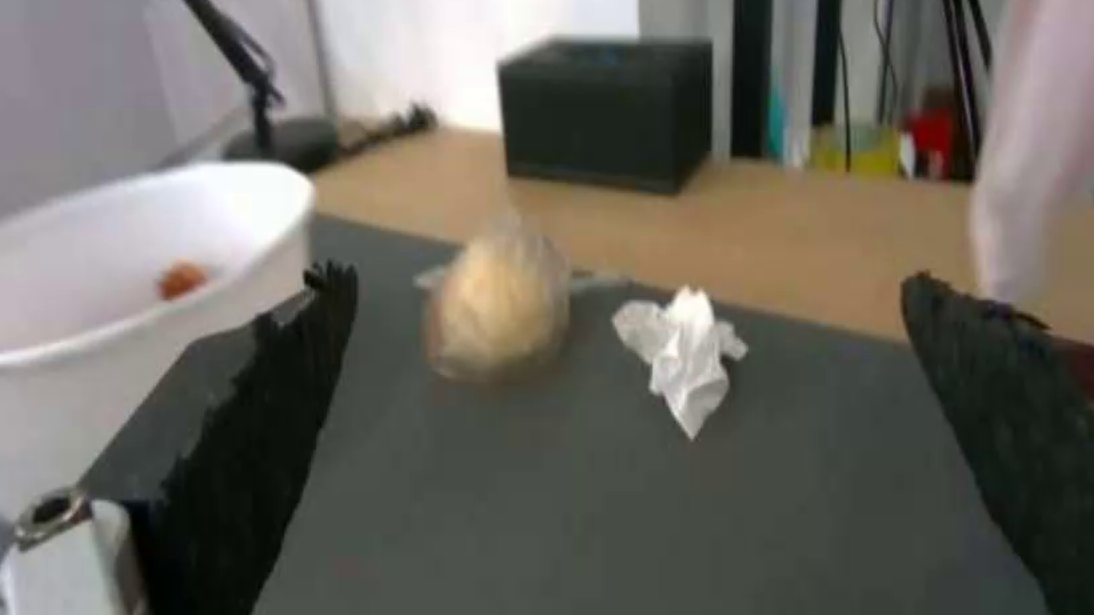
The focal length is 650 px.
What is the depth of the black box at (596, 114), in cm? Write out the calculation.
True span ≈ 22.7 cm
Edges: (502, 113), (712, 117)
Span in the image = √((712 − 502)² + (117 − 113)²) = 210 px
Depth = focal length × true span / span in the image = 650 × 22.7 / 210 = 70.3 cm
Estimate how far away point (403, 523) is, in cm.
33.3
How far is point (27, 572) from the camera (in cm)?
6.3
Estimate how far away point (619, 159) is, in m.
0.661
